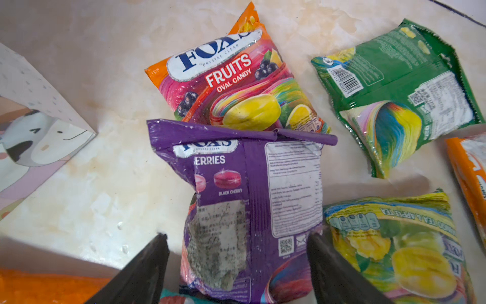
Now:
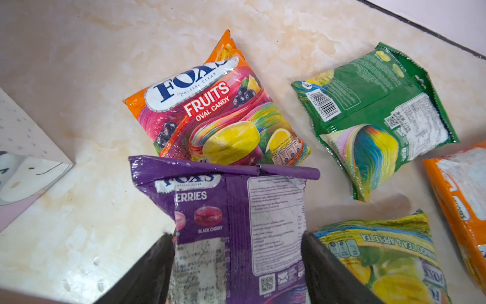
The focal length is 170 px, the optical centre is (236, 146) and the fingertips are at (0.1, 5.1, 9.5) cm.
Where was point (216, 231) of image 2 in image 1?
[236, 193]
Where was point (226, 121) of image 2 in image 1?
[247, 93]
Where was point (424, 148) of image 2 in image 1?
[447, 127]
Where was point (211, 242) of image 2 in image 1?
[231, 204]
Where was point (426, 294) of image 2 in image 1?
[446, 267]
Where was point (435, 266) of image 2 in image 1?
[455, 241]
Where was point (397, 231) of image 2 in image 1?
[417, 207]
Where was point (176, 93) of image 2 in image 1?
[198, 63]
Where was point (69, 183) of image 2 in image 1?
[92, 151]
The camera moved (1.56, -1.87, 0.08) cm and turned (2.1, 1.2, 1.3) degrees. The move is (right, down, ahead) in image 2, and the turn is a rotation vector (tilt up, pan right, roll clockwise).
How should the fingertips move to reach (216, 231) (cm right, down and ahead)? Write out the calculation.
Same point in image 1: (236, 193)
Lens distortion: small, but non-square pixels can throw off triangulation
Estimated depth ≈ 9.9 cm
Right of the camera ≈ -1.2 cm
Down from the camera ≈ 4.6 cm
Offset = (right, down, depth) - fingertips = (-1.2, 4.6, 9.9) - (0.1, 5.1, 9.5) = (-1.3, -0.5, 0.4) cm
Between the fingers? maybe
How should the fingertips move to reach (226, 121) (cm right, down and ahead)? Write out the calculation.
Same point in image 1: (247, 93)
Lens distortion: small
Corrected for the turn = (247, 93) rotated by (-2.1, -1.2, -1.3) degrees = (242, 100)
Disparity in y = 100 - 121 = -21 px
Pixels from centre = 100 - 146 = -46 px
Depth = (focal length · move down - pixels from centre · move ahead) / disparity = (170 · (-1.87) - (-46) · 0.08) / (-21) = (-317.9 - (-3.68)) / (-21) = -314.22 / (-21) = 15.0 cm
Right of the camera ≈ -0.9 cm
Down from the camera ≈ -2.0 cm
Offset = (right, down, depth) - fingertips = (-0.9, -2.0, 15.0) - (0.1, 5.1, 9.5) = (-1.0, -7.1, 5.5) cm
Between the fingers? no
